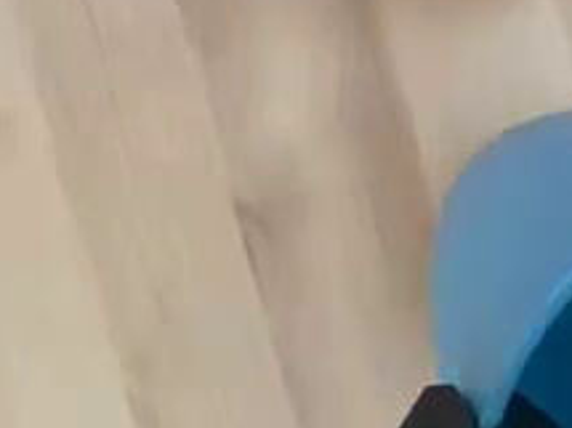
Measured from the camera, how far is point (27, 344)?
0.832 feet

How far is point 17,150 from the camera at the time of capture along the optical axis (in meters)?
0.251

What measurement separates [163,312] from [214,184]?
3.8cm

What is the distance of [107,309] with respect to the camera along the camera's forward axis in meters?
0.245

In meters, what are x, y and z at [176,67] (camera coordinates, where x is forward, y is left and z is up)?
(0.234, 0.027, 0.037)

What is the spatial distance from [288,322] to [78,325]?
0.201 feet

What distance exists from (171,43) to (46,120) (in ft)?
0.138

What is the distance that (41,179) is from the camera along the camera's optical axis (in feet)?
0.818

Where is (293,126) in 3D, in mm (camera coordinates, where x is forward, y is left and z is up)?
(224, -3, 22)

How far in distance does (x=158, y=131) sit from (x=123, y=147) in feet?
0.036

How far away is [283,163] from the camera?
0.225 m

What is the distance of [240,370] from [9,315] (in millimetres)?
70

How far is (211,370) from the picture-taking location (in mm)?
235

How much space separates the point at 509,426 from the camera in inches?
3.54

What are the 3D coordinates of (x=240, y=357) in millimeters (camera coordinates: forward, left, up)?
(232, 11, -38)

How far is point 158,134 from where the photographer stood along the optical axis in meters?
0.236

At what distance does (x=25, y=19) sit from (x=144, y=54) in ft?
0.119

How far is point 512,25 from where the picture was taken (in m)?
0.204
